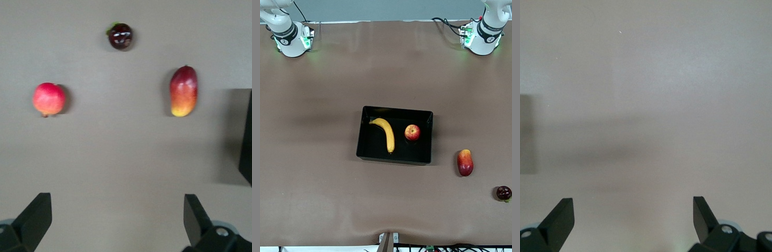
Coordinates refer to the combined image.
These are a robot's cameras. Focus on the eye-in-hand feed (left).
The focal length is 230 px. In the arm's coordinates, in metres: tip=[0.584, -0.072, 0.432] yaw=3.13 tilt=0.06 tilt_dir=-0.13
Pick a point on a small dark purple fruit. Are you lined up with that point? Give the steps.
Small dark purple fruit: at (119, 36)
Going straight down, the gripper lands at: (137, 130)
Gap right in the picture: about -0.036 m
Gap up in the picture: about 0.229 m
Picture right, in the arm's axes = (cos(yaw), sin(yaw)) = (cos(3.13), sin(3.13)) = (-1.000, 0.012)
Picture up, in the arm's axes = (-sin(yaw), cos(yaw)) = (-0.012, -1.000)
Move = gap right * picture right + gap up * picture up = -0.036 * (-1.000, 0.012) + 0.229 * (-0.012, -1.000) = (0.033, -0.229) m
Goal = tip + move = (0.584, -0.072) + (0.033, -0.229) = (0.617, -0.301) m
Length of the move = sqrt(0.033^2 + (-0.229)^2) = 0.231 m
Lined up (within 0.02 m)? 0.231 >= 0.02, so no
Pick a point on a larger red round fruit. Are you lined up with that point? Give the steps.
Larger red round fruit: at (49, 99)
Going straight down, the gripper lands at: (137, 130)
Gap right in the picture: about -0.205 m
Gap up in the picture: about 0.087 m
Picture right, in the arm's axes = (cos(yaw), sin(yaw)) = (cos(3.13), sin(3.13)) = (-1.000, 0.012)
Picture up, in the arm's axes = (-sin(yaw), cos(yaw)) = (-0.012, -1.000)
Move = gap right * picture right + gap up * picture up = -0.205 * (-1.000, 0.012) + 0.087 * (-0.012, -1.000) = (0.204, -0.089) m
Goal = tip + move = (0.584, -0.072) + (0.204, -0.089) = (0.788, -0.161) m
Length of the move = sqrt(0.204^2 + (-0.089)^2) = 0.223 m
Lined up (within 0.02 m)? 0.223 >= 0.02, so no
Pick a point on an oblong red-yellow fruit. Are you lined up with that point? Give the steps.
Oblong red-yellow fruit: at (183, 91)
Going straight down, the gripper lands at: (137, 130)
Gap right in the picture: about 0.111 m
Gap up in the picture: about 0.098 m
Picture right, in the arm's axes = (cos(yaw), sin(yaw)) = (cos(3.13), sin(3.13)) = (-1.000, 0.012)
Picture up, in the arm's axes = (-sin(yaw), cos(yaw)) = (-0.012, -1.000)
Move = gap right * picture right + gap up * picture up = 0.111 * (-1.000, 0.012) + 0.098 * (-0.012, -1.000) = (-0.112, -0.097) m
Goal = tip + move = (0.584, -0.072) + (-0.112, -0.097) = (0.472, -0.169) m
Length of the move = sqrt((-0.112)^2 + (-0.097)^2) = 0.148 m
Lined up (within 0.02 m)? 0.148 >= 0.02, so no
